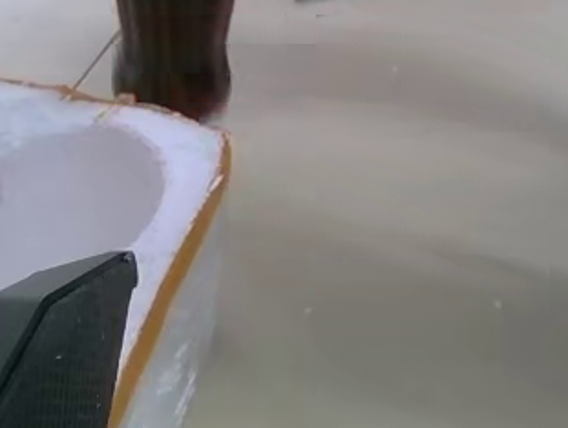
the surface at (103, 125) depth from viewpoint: 25.2 cm
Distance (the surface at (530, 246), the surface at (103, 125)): 21.7 cm
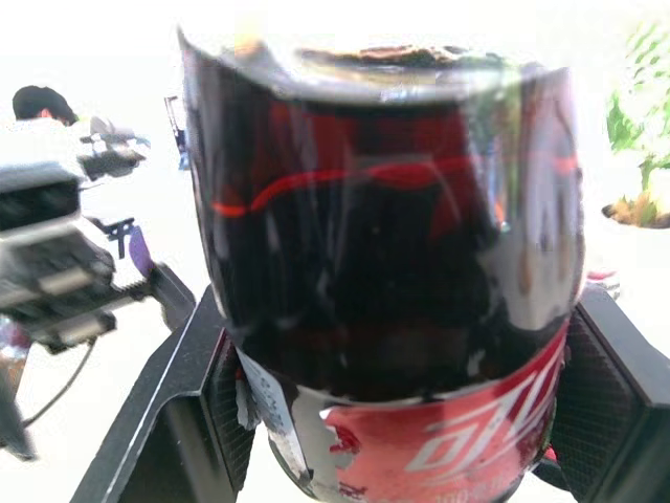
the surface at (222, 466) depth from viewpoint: 6.5 cm
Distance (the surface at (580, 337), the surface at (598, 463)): 1.8 cm
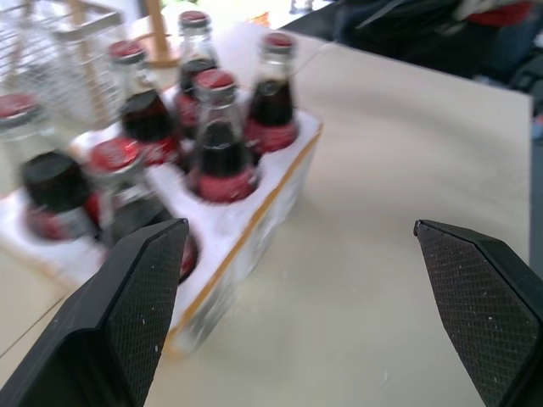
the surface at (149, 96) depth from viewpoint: 27.4 cm
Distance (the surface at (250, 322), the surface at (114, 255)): 24.3 cm
